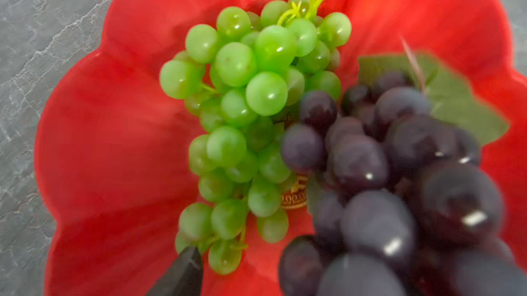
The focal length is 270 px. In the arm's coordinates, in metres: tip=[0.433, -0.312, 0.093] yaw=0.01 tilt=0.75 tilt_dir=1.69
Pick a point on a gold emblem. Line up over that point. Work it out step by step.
Gold emblem: pixel (293, 202)
Spot straight below the gripper: (282, 240)
Error right in the image ≈ 0.006 m
Error up in the image ≈ 0.018 m
Image right, in the arm's axes = (cos(yaw), sin(yaw)) = (cos(0.01), sin(0.01)) = (1.000, 0.010)
Image up, in the arm's axes = (-sin(yaw), cos(yaw)) = (-0.010, 1.000)
Move = error right × image right + error up × image up = 0.006 × (1.000, 0.010) + 0.018 × (-0.010, 1.000) = (0.006, 0.018) m
New position = tip + move = (0.433, -0.312) + (0.006, 0.018) = (0.439, -0.294) m
Distance to move = √(0.006² + 0.018²) = 0.019 m
Lined up to begin with (within 0.02 m)? 0.019 < 0.02, so yes
